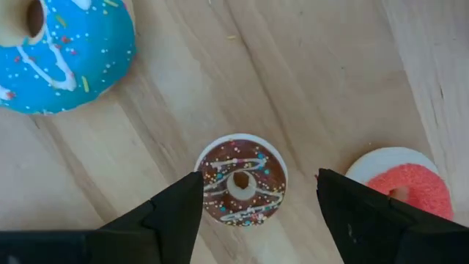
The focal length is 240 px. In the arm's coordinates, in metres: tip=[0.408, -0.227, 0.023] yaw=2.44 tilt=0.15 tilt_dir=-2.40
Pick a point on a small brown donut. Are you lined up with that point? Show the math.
Small brown donut: at (242, 180)
Going straight down, the gripper lands at: (257, 172)
Gap right in the picture ≈ -0.007 m
Gap up in the picture ≈ -0.006 m
Picture right, in the arm's axes = (cos(yaw), sin(yaw)) = (cos(2.44), sin(2.44)) = (-0.764, 0.645)
Picture up, in the arm's axes = (-sin(yaw), cos(yaw)) = (-0.645, -0.764)
Move = gap right × picture right + gap up × picture up = -0.007 × (-0.764, 0.645) + (-0.006) × (-0.645, -0.764) = (0.009, 0.000) m
Goal = tip + move = (0.408, -0.227) + (0.009, 0.000) = (0.417, -0.227) m
Distance to move = √(0.009² + 0.000²) = 0.009 m
Lined up (within 0.02 m)? 0.009 < 0.02, so yes
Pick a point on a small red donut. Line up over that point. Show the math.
Small red donut: at (407, 184)
Going straight down, the gripper lands at: (257, 172)
Gap right in the picture ≈ 0.072 m
Gap up in the picture ≈ -0.006 m
Picture right, in the arm's axes = (cos(yaw), sin(yaw)) = (cos(2.44), sin(2.44)) = (-0.764, 0.645)
Picture up, in the arm's axes = (-sin(yaw), cos(yaw)) = (-0.645, -0.764)
Move = gap right × picture right + gap up × picture up = 0.072 × (-0.764, 0.645) + (-0.006) × (-0.645, -0.764) = (-0.051, 0.051) m
Goal = tip + move = (0.408, -0.227) + (-0.051, 0.051) = (0.357, -0.176) m
Distance to move = √((-0.051)² + 0.051²) = 0.072 m
Lined up already (within 0.02 m)? 0.072 ≥ 0.02, so no
